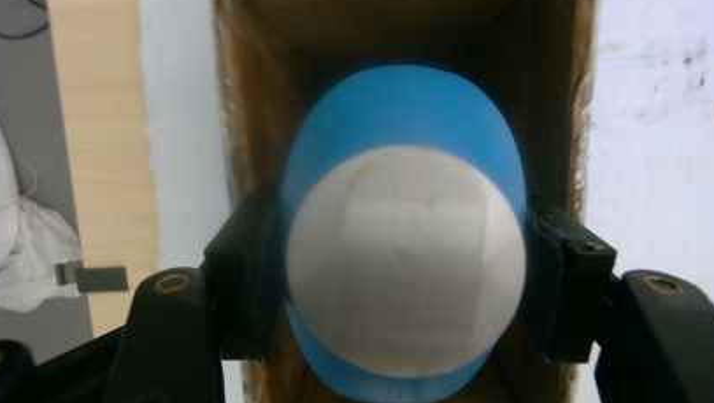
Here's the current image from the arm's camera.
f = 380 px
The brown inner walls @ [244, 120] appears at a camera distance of 11.3 cm.
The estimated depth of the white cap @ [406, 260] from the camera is 7.2 cm.
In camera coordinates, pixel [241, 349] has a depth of 7.8 cm.
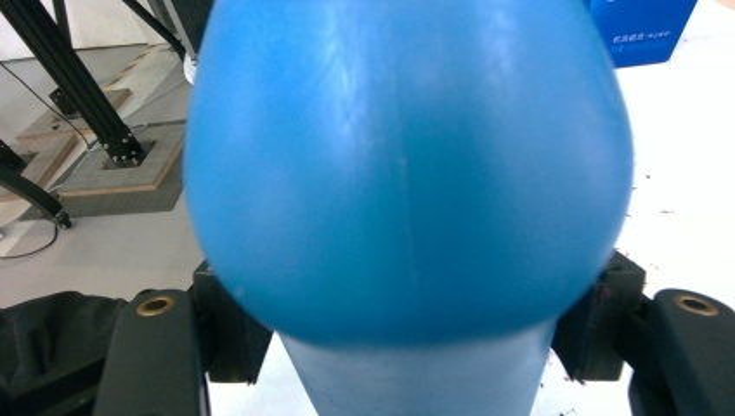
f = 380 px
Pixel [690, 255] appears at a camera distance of 20.1 cm.
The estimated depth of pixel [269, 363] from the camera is 18.9 cm.
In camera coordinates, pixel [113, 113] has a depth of 141.0 cm.
